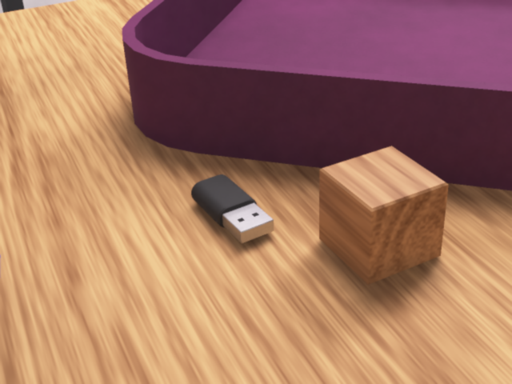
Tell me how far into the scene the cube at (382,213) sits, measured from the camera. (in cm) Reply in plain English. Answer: The cube at (382,213) is at a depth of 20 centimeters.
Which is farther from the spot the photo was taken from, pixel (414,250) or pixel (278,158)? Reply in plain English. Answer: Given pixel (414,250) and pixel (278,158), the farther one from the lens is pixel (278,158).
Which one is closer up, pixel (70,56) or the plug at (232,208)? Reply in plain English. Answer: Between pixel (70,56) and the plug at (232,208), the one closer to the camera is the plug at (232,208).
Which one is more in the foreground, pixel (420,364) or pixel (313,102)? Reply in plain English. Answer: Comparing pixel (420,364) and pixel (313,102), the smaller distance from the camera belongs to pixel (420,364).
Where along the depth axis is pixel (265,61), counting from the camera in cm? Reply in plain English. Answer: From where the picture was taken, pixel (265,61) is about 35 centimeters away.
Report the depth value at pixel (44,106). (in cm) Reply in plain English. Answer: The estimated depth of pixel (44,106) from the camera is 33 centimeters.
